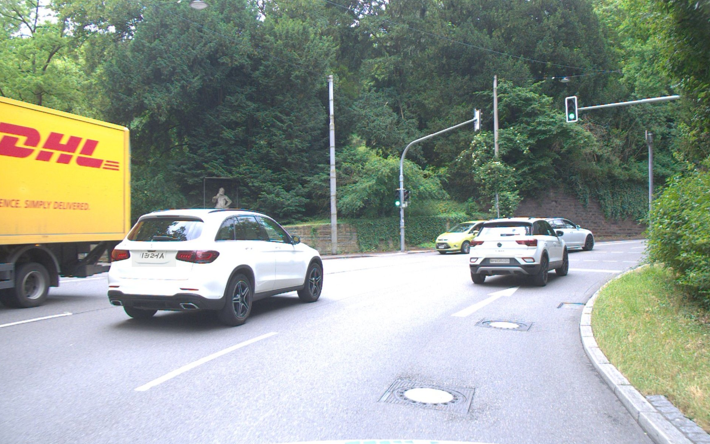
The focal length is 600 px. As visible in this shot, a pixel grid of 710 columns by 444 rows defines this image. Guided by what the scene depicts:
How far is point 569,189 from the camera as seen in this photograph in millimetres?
38828

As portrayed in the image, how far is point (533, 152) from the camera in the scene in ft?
123

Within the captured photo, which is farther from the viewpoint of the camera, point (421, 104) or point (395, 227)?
point (421, 104)

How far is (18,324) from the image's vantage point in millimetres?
8552

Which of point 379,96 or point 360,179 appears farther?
point 379,96

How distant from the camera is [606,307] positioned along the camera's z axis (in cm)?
923

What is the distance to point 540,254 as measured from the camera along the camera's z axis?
13535 mm

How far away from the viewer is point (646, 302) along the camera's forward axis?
29.4 ft

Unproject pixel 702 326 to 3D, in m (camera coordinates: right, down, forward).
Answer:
(4.13, 1.18, 7.09)

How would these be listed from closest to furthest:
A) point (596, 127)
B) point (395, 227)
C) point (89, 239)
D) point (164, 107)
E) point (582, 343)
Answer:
point (582, 343), point (89, 239), point (164, 107), point (395, 227), point (596, 127)

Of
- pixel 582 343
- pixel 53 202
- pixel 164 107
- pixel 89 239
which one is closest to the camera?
pixel 582 343

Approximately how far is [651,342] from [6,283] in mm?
10201

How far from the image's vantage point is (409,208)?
38.7 meters

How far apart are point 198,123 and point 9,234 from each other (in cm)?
2716

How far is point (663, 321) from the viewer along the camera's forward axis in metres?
7.75

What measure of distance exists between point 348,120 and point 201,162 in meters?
11.5

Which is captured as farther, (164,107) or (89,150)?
(164,107)

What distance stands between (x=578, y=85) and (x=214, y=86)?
23.2 m

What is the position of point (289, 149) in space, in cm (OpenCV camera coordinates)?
(-378, -402, 3477)

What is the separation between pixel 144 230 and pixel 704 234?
6.68 meters

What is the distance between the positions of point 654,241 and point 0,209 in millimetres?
9712

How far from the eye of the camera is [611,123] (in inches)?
1659

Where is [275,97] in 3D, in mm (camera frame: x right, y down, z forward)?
(-4664, -6926, 35083)
